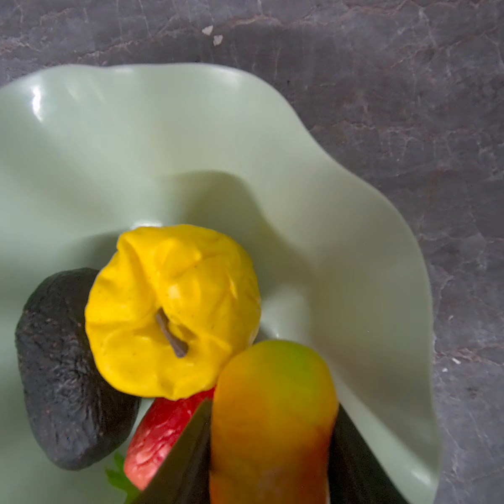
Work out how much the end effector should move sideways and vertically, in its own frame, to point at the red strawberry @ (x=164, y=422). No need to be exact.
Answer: In the gripper's own frame, pointing the fingers straight at the red strawberry @ (x=164, y=422) calls for a shift of 5 cm left and 3 cm down.
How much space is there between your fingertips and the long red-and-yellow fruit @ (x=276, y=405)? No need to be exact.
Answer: I estimate 3 cm.
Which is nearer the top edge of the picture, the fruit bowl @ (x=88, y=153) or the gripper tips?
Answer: The fruit bowl @ (x=88, y=153) is nearer the top of the picture than the gripper tips.
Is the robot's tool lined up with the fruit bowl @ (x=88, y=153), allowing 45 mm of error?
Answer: no
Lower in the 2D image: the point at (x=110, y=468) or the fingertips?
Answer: In the 2D image, the point at (x=110, y=468) appears lower than the fingertips.
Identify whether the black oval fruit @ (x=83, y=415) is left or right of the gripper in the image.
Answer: The answer is left.
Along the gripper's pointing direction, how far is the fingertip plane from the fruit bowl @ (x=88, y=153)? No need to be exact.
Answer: 6 cm in the pointing direction.
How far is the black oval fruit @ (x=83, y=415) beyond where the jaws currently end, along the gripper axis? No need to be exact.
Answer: The black oval fruit @ (x=83, y=415) is 2 cm ahead.
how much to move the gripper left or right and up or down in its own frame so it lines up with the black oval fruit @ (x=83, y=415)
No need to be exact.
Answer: The sideways and vertical offset from the gripper's axis to the black oval fruit @ (x=83, y=415) is 9 cm left and 3 cm down.
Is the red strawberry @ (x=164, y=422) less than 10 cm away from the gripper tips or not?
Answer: yes
